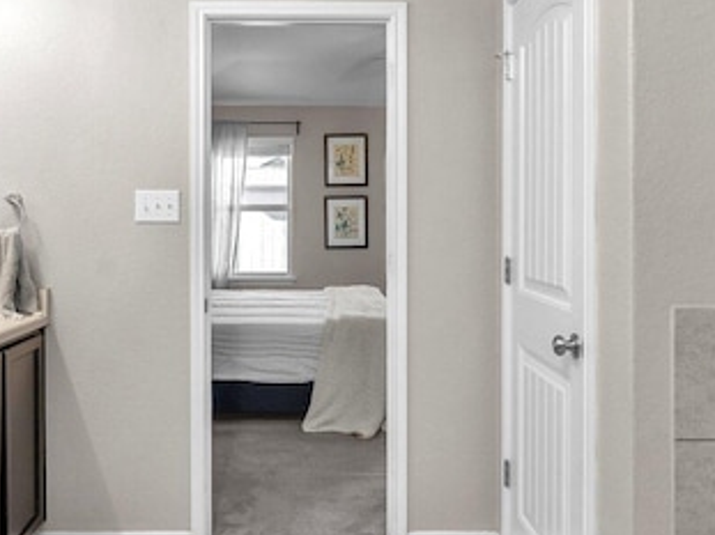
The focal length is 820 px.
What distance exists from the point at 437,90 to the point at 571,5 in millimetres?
879

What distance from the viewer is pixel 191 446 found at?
3003mm

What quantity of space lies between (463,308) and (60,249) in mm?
1500

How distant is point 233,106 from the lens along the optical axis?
24.1ft

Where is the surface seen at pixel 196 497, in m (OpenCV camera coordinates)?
(-0.60, 0.85, 3.01)

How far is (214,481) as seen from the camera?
3769 millimetres

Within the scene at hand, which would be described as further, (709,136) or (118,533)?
(118,533)

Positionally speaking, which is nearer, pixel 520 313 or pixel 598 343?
pixel 598 343

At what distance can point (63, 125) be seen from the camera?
2.92 metres

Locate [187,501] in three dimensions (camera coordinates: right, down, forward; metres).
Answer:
(-0.64, 0.87, 3.02)

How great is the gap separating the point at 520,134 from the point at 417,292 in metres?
0.71

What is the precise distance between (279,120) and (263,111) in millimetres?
173

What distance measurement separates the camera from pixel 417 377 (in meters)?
3.05

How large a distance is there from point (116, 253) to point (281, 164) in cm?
459

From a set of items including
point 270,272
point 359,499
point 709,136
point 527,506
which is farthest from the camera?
point 270,272

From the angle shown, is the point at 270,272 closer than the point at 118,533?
No

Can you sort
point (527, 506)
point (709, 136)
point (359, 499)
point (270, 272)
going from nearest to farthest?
point (709, 136) < point (527, 506) < point (359, 499) < point (270, 272)

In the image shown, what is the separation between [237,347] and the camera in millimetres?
4831

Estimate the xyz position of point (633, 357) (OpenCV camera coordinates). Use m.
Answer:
(0.57, 0.19, 1.78)

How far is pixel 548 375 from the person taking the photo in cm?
243

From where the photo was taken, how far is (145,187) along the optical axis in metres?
2.96

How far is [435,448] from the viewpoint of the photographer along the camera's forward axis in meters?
3.07

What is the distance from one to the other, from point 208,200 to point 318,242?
443cm
